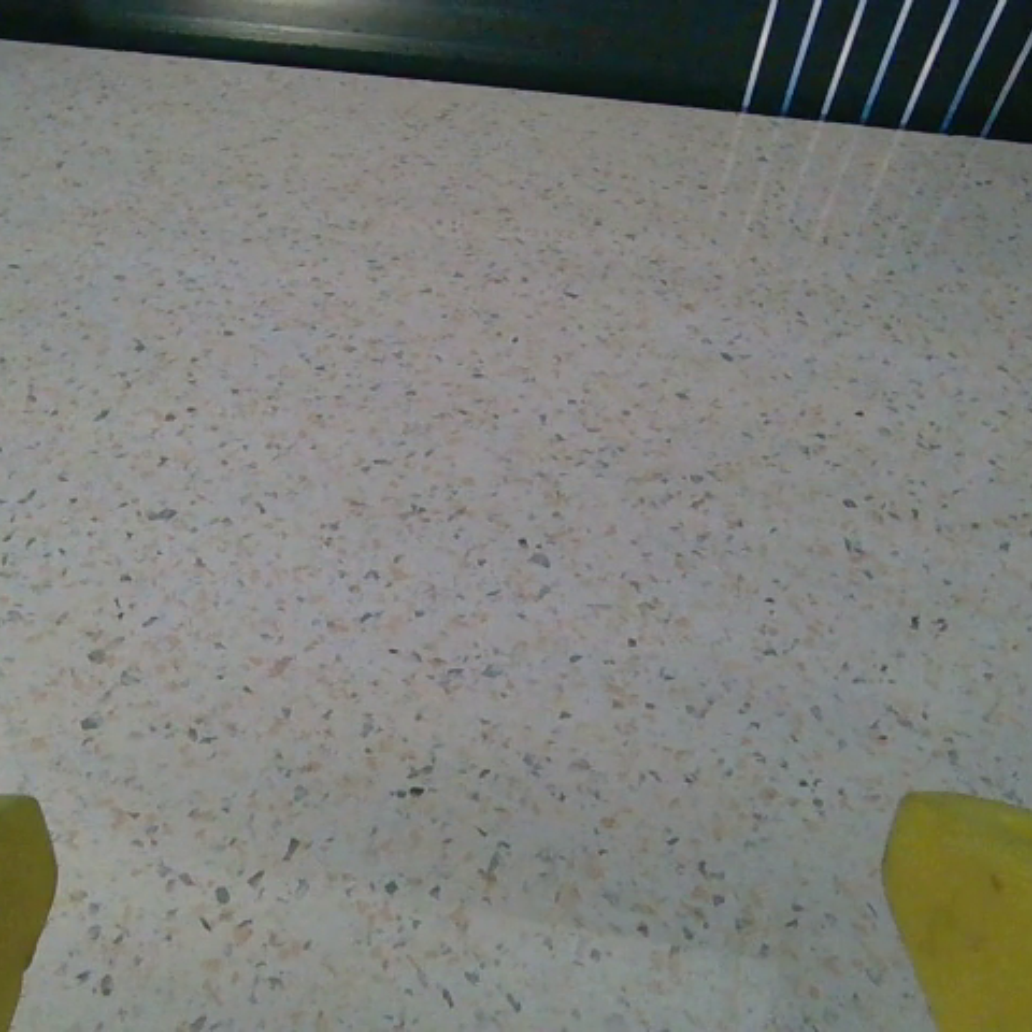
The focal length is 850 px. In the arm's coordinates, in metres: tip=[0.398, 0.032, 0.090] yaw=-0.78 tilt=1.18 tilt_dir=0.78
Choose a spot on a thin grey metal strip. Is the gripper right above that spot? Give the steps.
Thin grey metal strip: at (1030, 48)
Spot straight below the gripper: (446, 1004)
Gap right in the image ≈ 0.252 m
Gap up in the image ≈ 0.362 m
Image right, in the arm's axes = (cos(yaw), sin(yaw)) = (cos(-0.78), sin(-0.78)) = (0.711, -0.703)
Image up, in the arm's axes = (-sin(yaw), cos(yaw)) = (0.703, 0.711)
Move = gap right × image right + gap up × image up = 0.252 × (0.711, -0.703) + 0.362 × (0.703, 0.711) = (0.434, 0.080) m
New position = tip + move = (0.398, 0.032) + (0.434, 0.080) = (0.832, 0.112) m
Distance to move = √(0.434² + 0.080²) = 0.441 m
Lined up (within 0.02 m)? 0.441 ≥ 0.02, so no
